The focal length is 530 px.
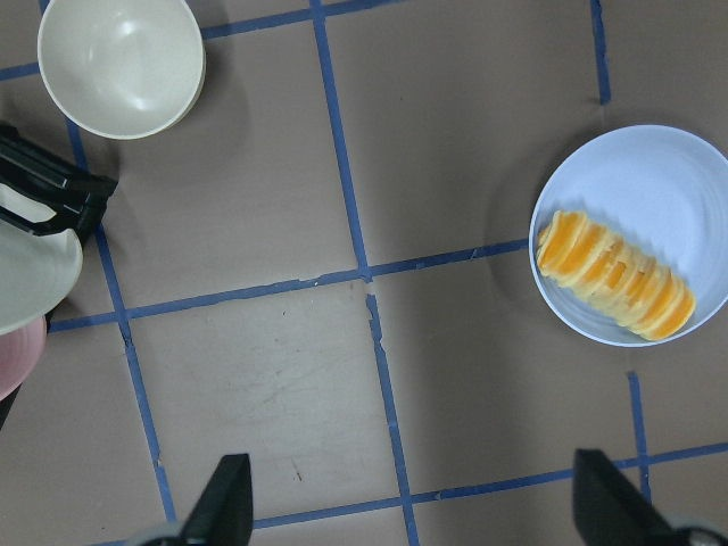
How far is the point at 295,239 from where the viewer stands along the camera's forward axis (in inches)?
19.70

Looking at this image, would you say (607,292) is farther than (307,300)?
No

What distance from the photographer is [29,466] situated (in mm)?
537

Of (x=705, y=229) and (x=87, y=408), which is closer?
(x=705, y=229)

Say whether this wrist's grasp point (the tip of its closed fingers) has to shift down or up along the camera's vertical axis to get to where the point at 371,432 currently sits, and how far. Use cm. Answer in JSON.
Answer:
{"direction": "down", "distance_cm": 10.1}

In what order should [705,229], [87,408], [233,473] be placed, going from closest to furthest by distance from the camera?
[233,473], [705,229], [87,408]

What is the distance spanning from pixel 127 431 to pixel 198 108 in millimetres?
325

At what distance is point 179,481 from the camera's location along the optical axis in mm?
538

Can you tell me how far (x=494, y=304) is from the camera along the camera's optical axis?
0.508 meters

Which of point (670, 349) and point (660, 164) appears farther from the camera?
point (670, 349)

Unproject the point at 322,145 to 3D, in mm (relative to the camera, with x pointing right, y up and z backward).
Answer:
(-41, 120, -487)

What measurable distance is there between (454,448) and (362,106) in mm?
345

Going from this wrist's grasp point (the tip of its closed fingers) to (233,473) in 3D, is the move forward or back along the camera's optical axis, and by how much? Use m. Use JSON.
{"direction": "back", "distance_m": 0.028}

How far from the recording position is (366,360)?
0.517 meters

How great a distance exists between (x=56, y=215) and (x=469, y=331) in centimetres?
39.2

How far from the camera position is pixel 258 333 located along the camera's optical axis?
20.25 inches

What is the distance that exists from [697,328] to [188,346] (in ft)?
1.628

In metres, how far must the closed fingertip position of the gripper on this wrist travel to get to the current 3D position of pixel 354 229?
0.354

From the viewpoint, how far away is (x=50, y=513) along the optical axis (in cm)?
54.4

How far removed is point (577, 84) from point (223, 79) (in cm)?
32.1

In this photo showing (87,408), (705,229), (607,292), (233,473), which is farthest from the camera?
(87,408)

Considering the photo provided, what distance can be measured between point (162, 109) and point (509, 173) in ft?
1.050

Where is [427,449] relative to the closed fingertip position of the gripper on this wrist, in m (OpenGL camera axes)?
(0.048, -0.118, -0.370)

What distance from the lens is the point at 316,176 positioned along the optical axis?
1.613 ft

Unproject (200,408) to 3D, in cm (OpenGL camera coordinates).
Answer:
(-16.6, -13.3, -52.6)

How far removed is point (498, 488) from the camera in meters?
0.536

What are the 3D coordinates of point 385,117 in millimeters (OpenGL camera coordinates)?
(16, 144, -483)
